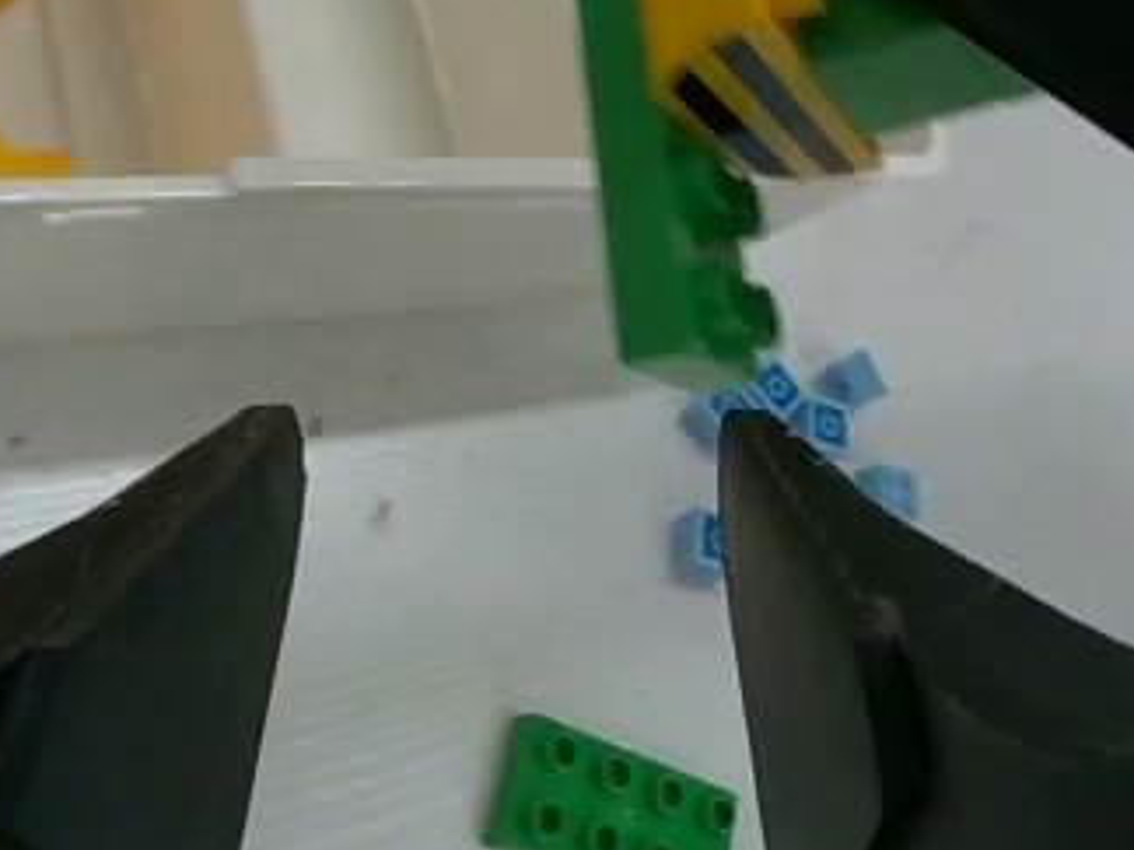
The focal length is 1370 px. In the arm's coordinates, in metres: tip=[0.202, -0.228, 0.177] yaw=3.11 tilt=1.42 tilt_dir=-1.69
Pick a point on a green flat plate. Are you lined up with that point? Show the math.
Green flat plate: pixel (617, 816)
Where the gripper would land, going straight down: (118, 723)
Offset right in the image ≈ 0.118 m
Offset up in the image ≈ -0.011 m
Image right, in the arm's axes = (cos(yaw), sin(yaw)) = (cos(3.11), sin(3.11)) = (-1.000, 0.032)
Image up, in the arm's axes = (-sin(yaw), cos(yaw)) = (-0.032, -1.000)
Move = offset right × image right + offset up × image up = 0.118 × (-1.000, 0.032) + (-0.011) × (-0.032, -1.000) = (-0.118, 0.015) m
New position = tip + move = (0.202, -0.228) + (-0.118, 0.015) = (0.084, -0.213) m
Distance to move = √((-0.118)² + 0.015²) = 0.119 m
Lined up (within 0.02 m)? 0.119 ≥ 0.02, so no
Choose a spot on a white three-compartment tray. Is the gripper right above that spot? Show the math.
White three-compartment tray: pixel (155, 264)
Where the gripper would land, going straight down: (118, 723)
Offset right in the image ≈ -0.019 m (as if seen from straight overhead; perspective puts the point's pixel right of the landing spot)
Offset up in the image ≈ 0.075 m
Image right, in the arm's axes = (cos(yaw), sin(yaw)) = (cos(3.11), sin(3.11)) = (-1.000, 0.032)
Image up, in the arm's axes = (-sin(yaw), cos(yaw)) = (-0.032, -1.000)
Move = offset right × image right + offset up × image up = -0.019 × (-1.000, 0.032) + 0.075 × (-0.032, -1.000) = (0.017, -0.076) m
New position = tip + move = (0.202, -0.228) + (0.017, -0.076) = (0.219, -0.304) m
Distance to move = √(0.017² + (-0.076)²) = 0.078 m
Lined up (within 0.02 m)? 0.078 ≥ 0.02, so no
